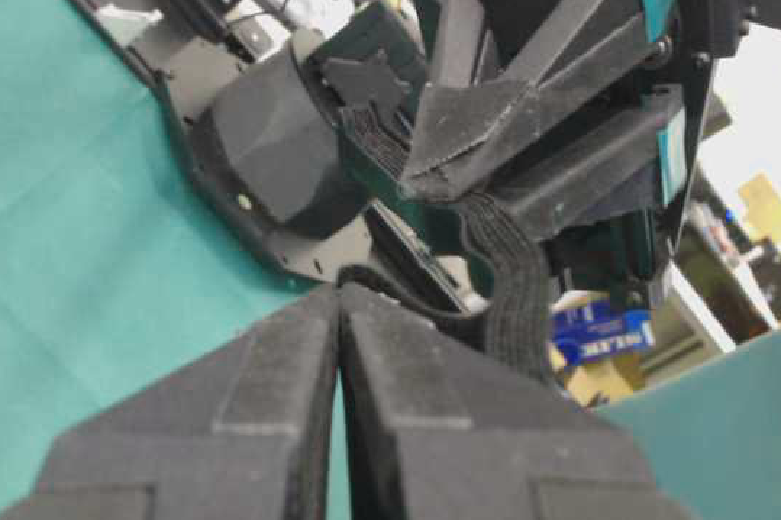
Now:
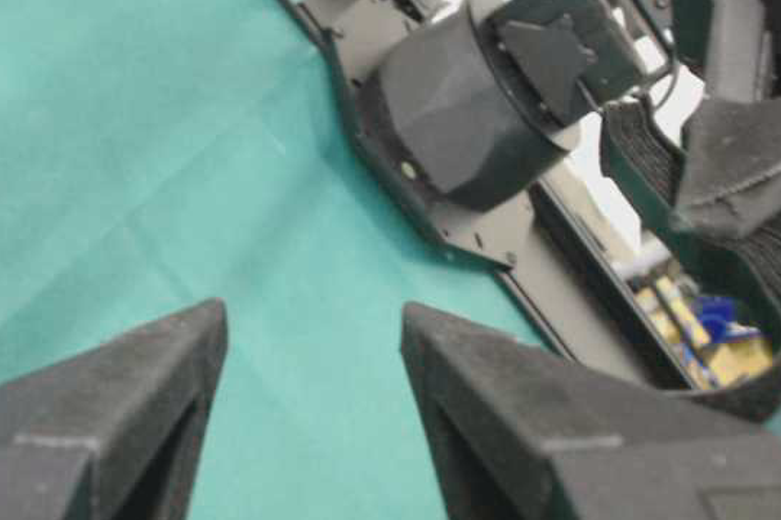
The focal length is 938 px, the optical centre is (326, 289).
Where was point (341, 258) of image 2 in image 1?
[181, 288]
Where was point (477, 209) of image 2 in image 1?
[314, 237]
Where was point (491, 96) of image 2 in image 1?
[317, 128]
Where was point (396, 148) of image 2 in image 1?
[231, 181]
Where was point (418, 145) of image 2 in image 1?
[252, 178]
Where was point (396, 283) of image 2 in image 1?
[239, 309]
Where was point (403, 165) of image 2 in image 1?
[239, 198]
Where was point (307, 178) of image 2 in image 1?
[144, 213]
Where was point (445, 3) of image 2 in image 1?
[273, 44]
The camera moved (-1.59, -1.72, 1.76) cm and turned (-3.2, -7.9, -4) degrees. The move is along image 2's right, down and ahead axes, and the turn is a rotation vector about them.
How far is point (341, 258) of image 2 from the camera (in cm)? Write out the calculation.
In image 1: (181, 288)
Lens distortion: small
Without the rotation = (181, 288) rotated by (3.2, 7.9, 4) degrees = (313, 230)
Shift in x = 313 - 341 = -28 px
Pixels from centre = 313 - 326 = -13 px
Depth = (focal length × move right - pixels from centre × move ahead) / shift = (938 × (-1.59) - (-13) × 1.76) / (-28) = (-1491.42 - (-22.88)) / (-28) = -1468.54 / (-28) = 52.4 cm
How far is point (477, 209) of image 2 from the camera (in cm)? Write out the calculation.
In image 1: (314, 237)
Lens distortion: small
Without the rotation = (314, 237) rotated by (3.2, 7.9, 4) degrees = (450, 187)
Shift in x = 450 - 477 = -27 px
Pixels from centre = 450 - 326 = 124 px
Depth = (focal length × move right - pixels from centre × move ahead) / shift = (938 × (-1.59) - 124 × 1.76) / (-27) = (-1491.42 - 218.24) / (-27) = -1709.66 / (-27) = 63.3 cm
